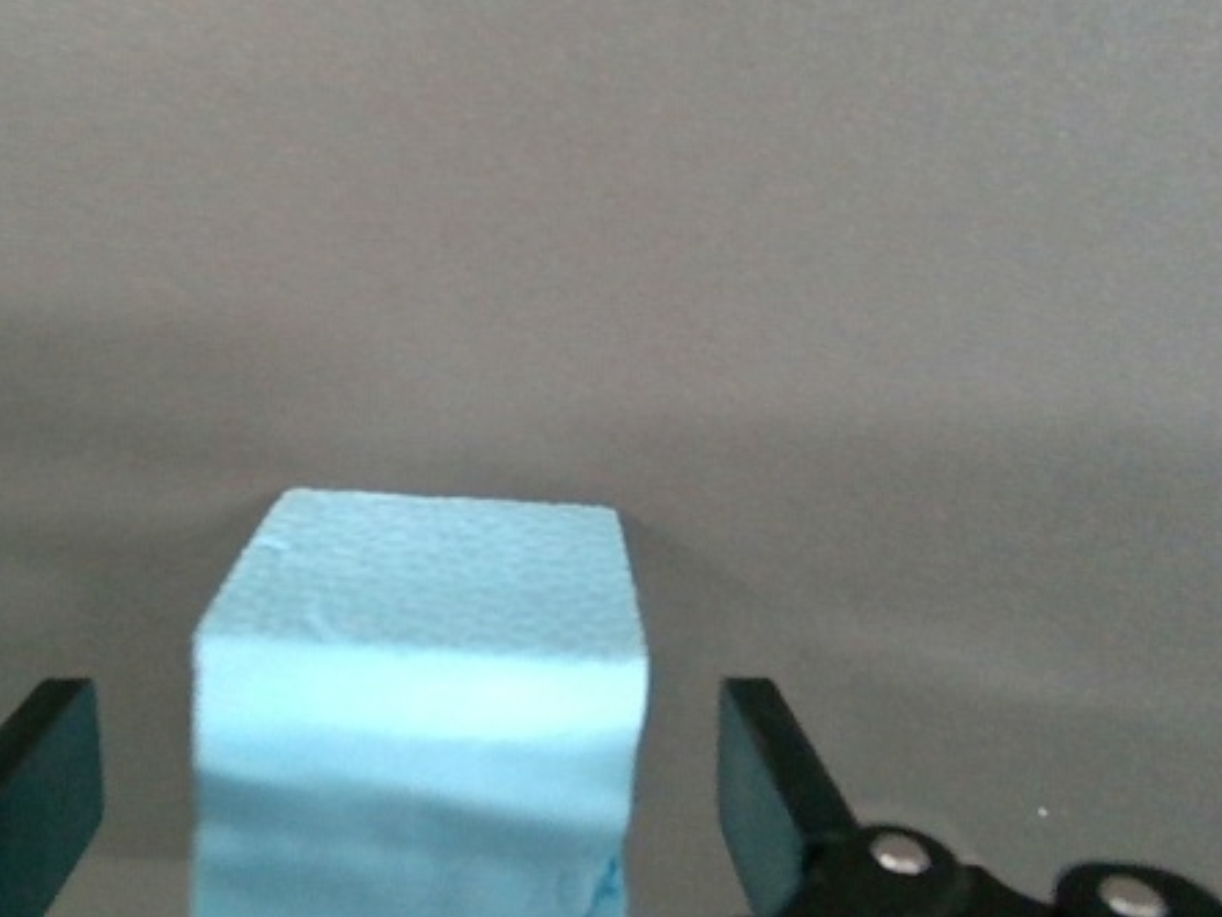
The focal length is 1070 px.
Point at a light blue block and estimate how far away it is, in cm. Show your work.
Position in the image: (424, 665)
Edge pixels: (195, 743), (634, 747)
Span in the image = √((634 − 195)² + (747 − 743)²) = 439 px
True span ≈ 5.5 cm
Depth = focal length × true span ÷ span in the image = 1070 × 5.5 ÷ 439 = 13.4 cm
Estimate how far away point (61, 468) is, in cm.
18.8
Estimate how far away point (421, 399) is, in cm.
18.3
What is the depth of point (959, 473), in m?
0.182
